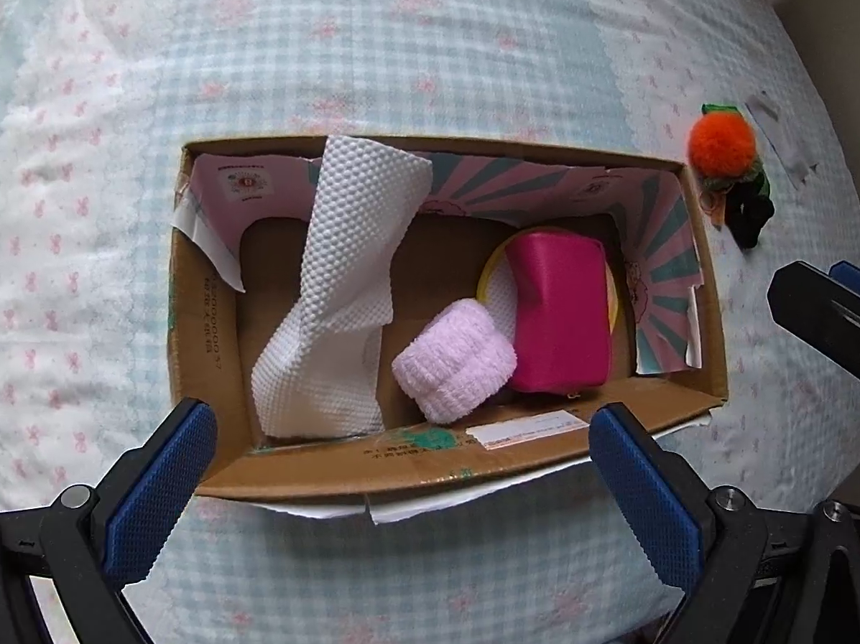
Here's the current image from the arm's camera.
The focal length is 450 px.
If this photo were rotated a full 360 degrees, would the fluffy pink scrunchie end up to the right or left of the orange pom-pom?
Answer:
left
Which direction should the orange pom-pom be nudged, right or left, to bring it sideways toward the fluffy pink scrunchie in the picture?
Answer:
left
With x increasing rightward, is the step dx from the magenta leather pouch to the image centre positive?
Answer:
no
Seen through the front of a slide of this image, which side holds the magenta leather pouch, left or right?
Answer:
right
